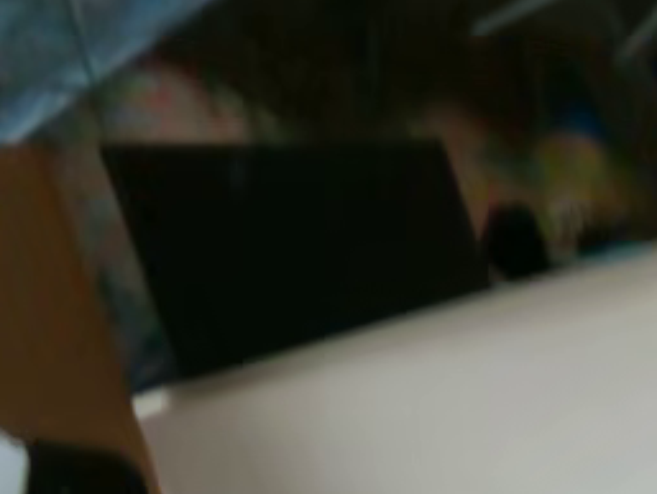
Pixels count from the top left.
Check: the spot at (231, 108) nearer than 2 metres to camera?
nope

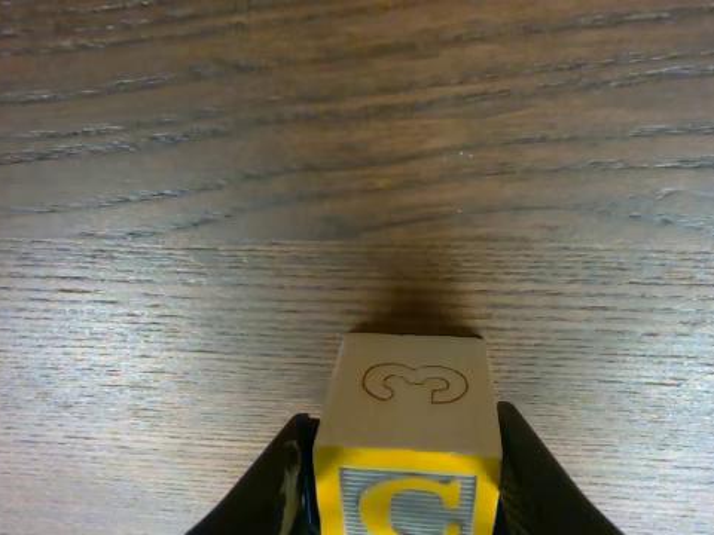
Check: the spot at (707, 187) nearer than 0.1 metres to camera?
yep

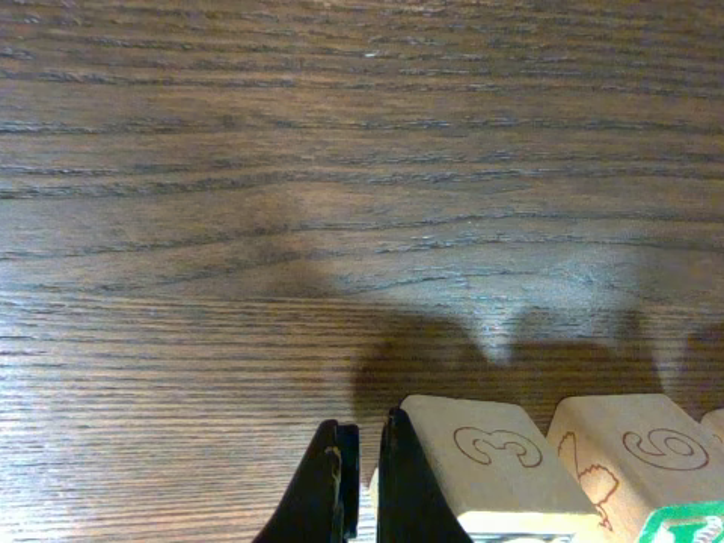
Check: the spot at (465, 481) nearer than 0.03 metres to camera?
nope

